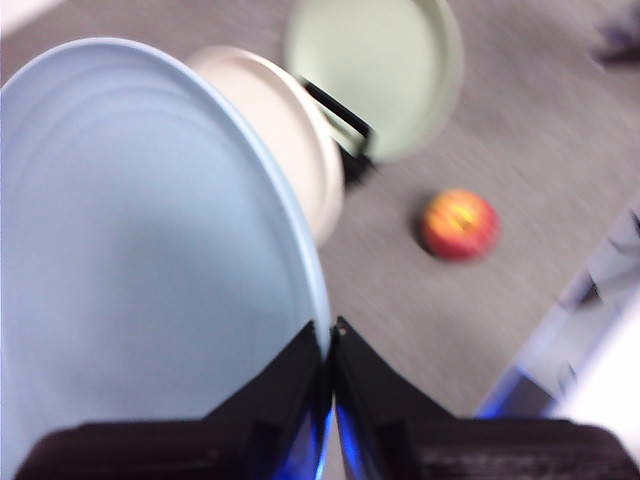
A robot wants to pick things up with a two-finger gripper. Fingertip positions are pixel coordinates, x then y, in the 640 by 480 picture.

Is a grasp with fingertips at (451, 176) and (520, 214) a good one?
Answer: No

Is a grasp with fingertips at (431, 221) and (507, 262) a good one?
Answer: No

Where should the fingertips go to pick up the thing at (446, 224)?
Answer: [[420, 210], [495, 250]]

